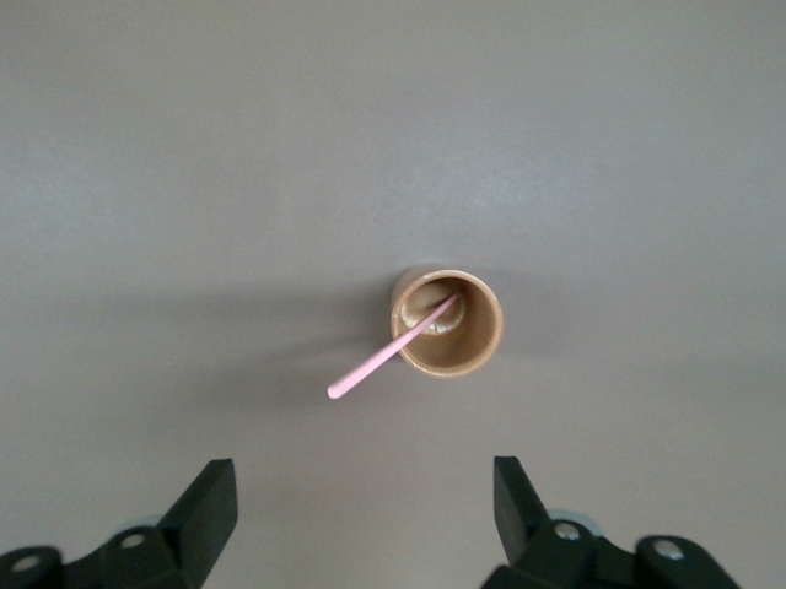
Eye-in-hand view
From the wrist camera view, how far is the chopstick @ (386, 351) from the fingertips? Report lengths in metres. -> roughly 0.153 m
